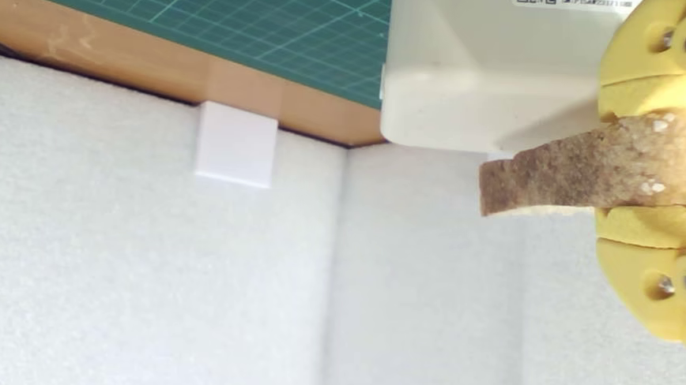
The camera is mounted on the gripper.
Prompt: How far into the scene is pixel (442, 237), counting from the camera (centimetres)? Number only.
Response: 49.4

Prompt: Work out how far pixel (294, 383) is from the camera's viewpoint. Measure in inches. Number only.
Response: 21.7

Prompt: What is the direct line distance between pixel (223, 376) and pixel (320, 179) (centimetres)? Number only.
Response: 20.4

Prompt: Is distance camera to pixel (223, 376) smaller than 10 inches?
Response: No.

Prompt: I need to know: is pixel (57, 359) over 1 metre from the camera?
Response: No.

